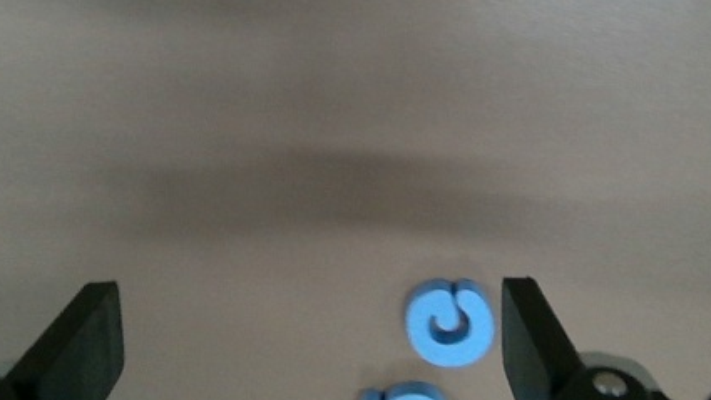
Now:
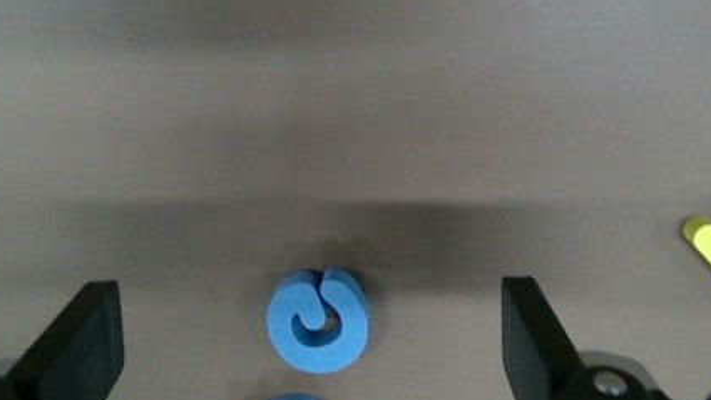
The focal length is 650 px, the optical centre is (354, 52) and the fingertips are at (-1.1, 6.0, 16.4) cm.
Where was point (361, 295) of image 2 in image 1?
[489, 304]
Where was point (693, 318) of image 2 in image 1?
out of view
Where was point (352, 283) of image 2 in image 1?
[481, 293]
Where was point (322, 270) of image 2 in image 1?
[453, 281]
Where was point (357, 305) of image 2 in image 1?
[486, 312]
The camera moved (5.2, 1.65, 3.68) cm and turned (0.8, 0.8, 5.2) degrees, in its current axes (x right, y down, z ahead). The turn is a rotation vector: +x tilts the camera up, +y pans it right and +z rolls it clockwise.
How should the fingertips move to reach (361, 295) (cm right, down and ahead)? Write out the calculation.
Match in image 1: (489, 304)
Lens distortion: small
With the camera's turn undone = (489, 304) rotated by (-0.8, -0.8, -5.2) degrees = (503, 301)
Parallax in x = 503 - 361 = 142 px
Pixels from centre = 503 - 354 = 149 px
Depth = (focal length · move right - pixels from centre · move ahead) / parallax = (650 · 5.2 - 149 · 3.68) / 142 = (3380 - 548.32) / 142 = 2831.68 / 142 = 19.9 cm
Right of the camera = (x - centre x) · depth / focal length = (361 - 354) · 19.9 / 650 = 0.2 cm
Down from the camera = (y - centre y) · depth / focal length = (295 - 52) · 19.9 / 650 = 7.4 cm
From the fingertips = (right, down, depth) - fingertips = (0.2, 7.4, 19.9) - (-1.1, 6.0, 16.4) = (1.3, 1.4, 3.5) cm
Would the fingertips close on that exact spot? no
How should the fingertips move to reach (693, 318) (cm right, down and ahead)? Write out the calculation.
Match in image 1: out of view, so can't triangulate
Depth ≈ 19.7 cm
Right of the camera ≈ 10.4 cm
Down from the camera ≈ 8.2 cm
From the fingertips = (right, down, depth) - fingertips = (10.4, 8.2, 19.7) - (-1.1, 6.0, 16.4) = (11.5, 2.2, 3.3) cm
Would the fingertips close on that exact spot? no
